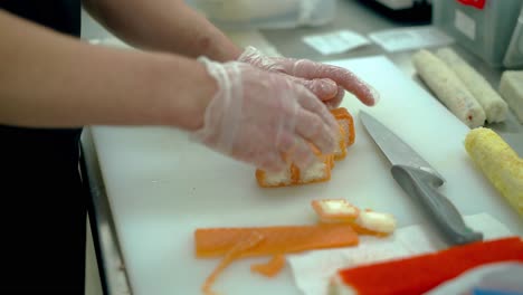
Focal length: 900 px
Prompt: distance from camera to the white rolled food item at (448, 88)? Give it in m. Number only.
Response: 1.42

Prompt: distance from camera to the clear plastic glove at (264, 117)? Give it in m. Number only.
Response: 1.05

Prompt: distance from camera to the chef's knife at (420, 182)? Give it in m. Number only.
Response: 1.14

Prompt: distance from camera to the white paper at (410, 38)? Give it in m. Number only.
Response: 1.71

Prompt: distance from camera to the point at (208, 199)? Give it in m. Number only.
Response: 1.18

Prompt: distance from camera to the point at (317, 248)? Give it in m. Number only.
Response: 1.06

